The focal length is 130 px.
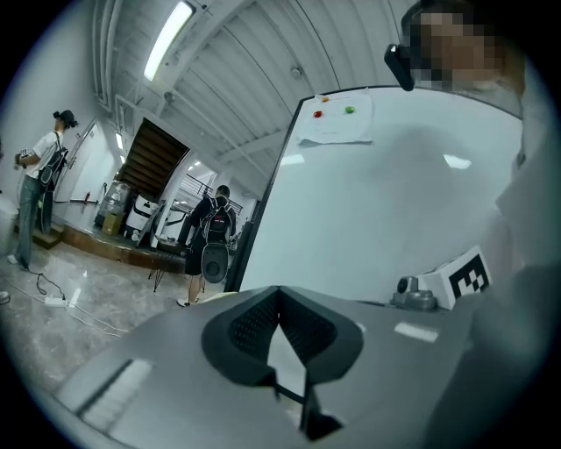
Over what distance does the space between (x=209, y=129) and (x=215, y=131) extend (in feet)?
0.419

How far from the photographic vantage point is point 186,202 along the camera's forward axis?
273.0 centimetres

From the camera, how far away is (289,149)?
34.5 centimetres

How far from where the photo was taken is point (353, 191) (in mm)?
222

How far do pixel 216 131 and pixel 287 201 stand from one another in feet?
8.454

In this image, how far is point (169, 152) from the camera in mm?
2188

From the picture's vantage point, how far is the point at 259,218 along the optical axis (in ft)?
1.022

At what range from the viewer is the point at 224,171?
2.760 meters

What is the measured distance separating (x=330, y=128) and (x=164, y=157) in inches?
138.37

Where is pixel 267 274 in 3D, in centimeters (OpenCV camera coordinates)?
(-2.5, 10.3, 25.4)

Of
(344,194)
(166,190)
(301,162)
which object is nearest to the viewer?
(344,194)

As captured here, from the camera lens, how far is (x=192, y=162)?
2345 mm

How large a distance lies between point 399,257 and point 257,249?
264 millimetres

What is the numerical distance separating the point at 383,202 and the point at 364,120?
24.0cm

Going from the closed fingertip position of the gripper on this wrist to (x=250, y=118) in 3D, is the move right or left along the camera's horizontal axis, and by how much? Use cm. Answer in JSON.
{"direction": "left", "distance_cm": 44.2}

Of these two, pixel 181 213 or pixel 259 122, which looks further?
pixel 181 213

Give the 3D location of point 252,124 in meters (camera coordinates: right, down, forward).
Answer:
(-0.412, -1.482, 1.691)

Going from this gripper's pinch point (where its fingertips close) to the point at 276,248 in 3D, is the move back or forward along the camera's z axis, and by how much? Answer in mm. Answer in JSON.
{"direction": "forward", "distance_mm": 155}

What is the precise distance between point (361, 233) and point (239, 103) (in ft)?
6.898

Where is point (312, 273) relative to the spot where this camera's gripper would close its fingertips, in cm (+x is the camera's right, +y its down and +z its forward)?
(4.6, 3.1, 10.3)

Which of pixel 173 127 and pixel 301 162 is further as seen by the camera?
pixel 173 127

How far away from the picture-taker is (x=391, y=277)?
151 millimetres

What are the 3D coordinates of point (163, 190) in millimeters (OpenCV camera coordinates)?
(-2842, -803, 2550)

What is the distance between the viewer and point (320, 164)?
27.7 cm

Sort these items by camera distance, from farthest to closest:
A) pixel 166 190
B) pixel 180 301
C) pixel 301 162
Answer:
pixel 166 190, pixel 180 301, pixel 301 162

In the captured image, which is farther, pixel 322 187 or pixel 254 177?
pixel 254 177

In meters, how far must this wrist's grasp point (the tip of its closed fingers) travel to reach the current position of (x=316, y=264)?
0.120
